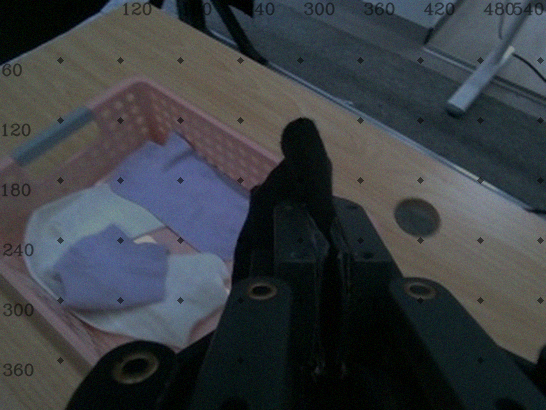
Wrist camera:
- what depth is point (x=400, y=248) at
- 38.5 cm
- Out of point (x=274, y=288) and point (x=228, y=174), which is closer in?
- point (x=274, y=288)
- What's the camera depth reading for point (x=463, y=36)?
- 159.2 cm
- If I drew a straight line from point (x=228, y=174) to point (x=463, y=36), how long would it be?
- 161.1 cm
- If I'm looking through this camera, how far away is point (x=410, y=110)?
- 135.2 cm
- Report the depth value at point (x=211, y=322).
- 34.1 cm
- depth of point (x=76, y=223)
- 38.6 cm
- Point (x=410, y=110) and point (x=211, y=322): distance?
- 123.0 cm
